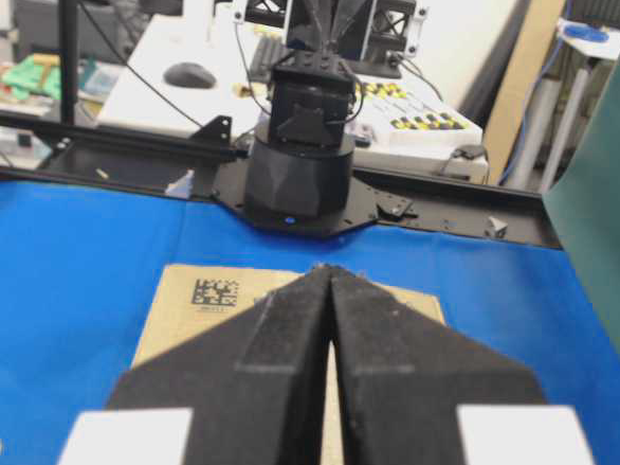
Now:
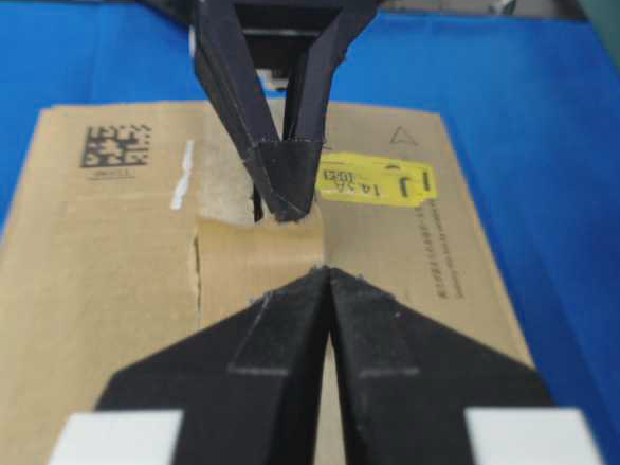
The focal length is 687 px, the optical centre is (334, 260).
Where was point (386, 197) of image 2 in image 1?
hidden
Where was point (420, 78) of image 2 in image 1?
[427, 278]
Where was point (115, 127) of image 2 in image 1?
[215, 281]
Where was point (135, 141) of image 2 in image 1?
[228, 291]
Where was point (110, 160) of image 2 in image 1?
[211, 301]
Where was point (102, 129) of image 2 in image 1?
[206, 281]
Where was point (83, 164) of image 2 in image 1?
[193, 302]
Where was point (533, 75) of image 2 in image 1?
[516, 285]
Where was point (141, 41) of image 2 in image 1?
[215, 230]
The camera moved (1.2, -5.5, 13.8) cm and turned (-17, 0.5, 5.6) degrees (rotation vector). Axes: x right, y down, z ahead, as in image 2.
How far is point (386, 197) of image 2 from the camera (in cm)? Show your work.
Same point in image 1: hidden, so can't triangulate
Estimated depth ≈ 31.8 cm
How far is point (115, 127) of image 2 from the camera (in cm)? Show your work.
Same point in image 1: (215, 281)
Lens distortion: small
With the camera's turn undone = (215, 281) rotated by (17, -0.5, -5.6) degrees = (197, 85)
Parallax in x = 197 - 115 = 82 px
Pixels from centre = 197 - 334 = -137 px
Depth = (focal length * move right - pixels from centre * move ahead) / parallax = (687 * 1.2 - (-137) * 13.8) / 82 = (824.4 - (-1890.6)) / 82 = 2715 / 82 = 33.1 cm
